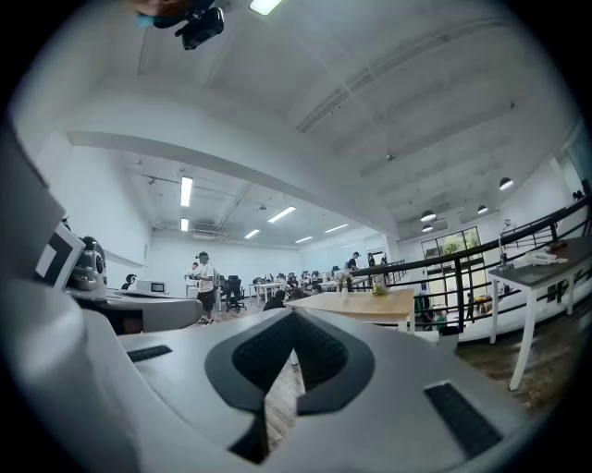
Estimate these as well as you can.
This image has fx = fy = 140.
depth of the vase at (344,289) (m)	1.285
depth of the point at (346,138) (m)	2.311
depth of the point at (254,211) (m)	4.975
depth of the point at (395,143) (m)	2.390
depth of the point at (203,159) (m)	0.988
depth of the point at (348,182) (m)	2.745
